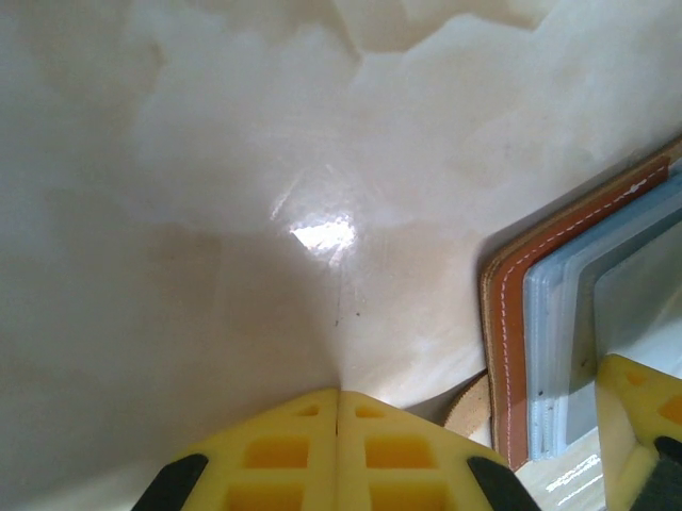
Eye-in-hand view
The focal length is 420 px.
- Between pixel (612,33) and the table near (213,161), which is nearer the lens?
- The table near (213,161) is nearer.
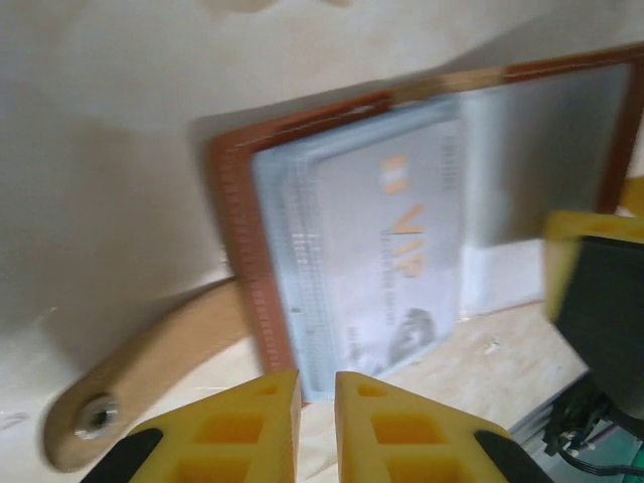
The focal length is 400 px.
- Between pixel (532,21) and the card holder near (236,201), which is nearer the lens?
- The card holder near (236,201) is nearer.
